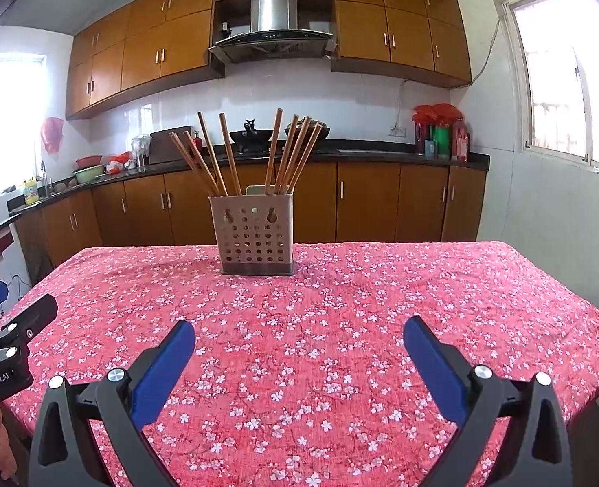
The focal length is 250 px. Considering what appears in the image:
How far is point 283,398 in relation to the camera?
208 mm

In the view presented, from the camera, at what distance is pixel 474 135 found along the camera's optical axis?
5.030 ft

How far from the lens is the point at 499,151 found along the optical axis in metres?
1.279

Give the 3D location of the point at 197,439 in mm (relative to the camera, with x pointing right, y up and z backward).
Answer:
(-90, -171, -157)

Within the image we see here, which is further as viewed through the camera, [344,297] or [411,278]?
[411,278]

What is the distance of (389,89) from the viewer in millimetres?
1757

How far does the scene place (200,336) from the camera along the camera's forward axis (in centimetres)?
28.4

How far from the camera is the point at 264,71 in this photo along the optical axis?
5.628 ft

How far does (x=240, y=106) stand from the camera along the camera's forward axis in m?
1.825

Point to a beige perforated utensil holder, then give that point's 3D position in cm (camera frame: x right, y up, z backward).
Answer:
(255, 238), at (-7.1, 0.8, -40.7)

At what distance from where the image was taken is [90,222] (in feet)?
4.887

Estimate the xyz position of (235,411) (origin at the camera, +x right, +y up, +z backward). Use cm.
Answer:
(-6.0, -15.6, -19.1)

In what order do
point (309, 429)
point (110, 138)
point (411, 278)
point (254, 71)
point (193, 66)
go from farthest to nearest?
point (110, 138)
point (254, 71)
point (193, 66)
point (411, 278)
point (309, 429)

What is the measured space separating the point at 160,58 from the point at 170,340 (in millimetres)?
2137

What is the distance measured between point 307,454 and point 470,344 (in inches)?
9.10

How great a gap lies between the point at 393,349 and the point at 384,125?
206.0 cm

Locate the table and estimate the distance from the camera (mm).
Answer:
(422,289), 378 mm

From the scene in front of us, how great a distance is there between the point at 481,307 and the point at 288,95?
6.612ft

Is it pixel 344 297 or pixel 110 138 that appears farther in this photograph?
pixel 110 138
